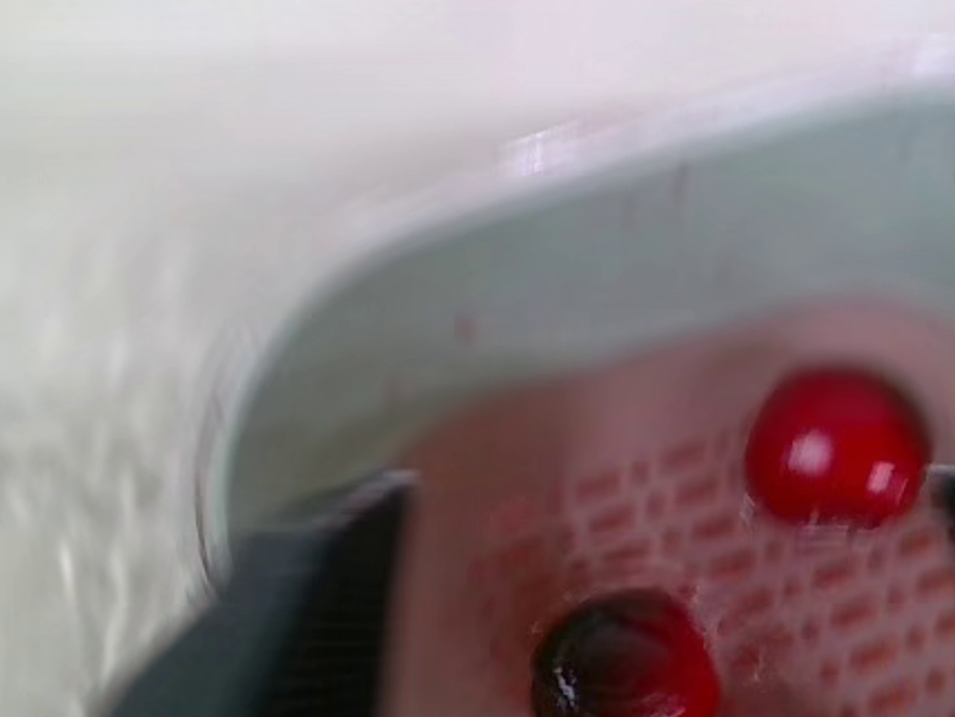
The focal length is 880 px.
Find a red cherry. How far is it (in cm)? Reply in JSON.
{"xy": [835, 448], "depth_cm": 15.0}
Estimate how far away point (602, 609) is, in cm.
14.4
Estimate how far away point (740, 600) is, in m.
0.156
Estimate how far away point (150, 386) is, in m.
0.184
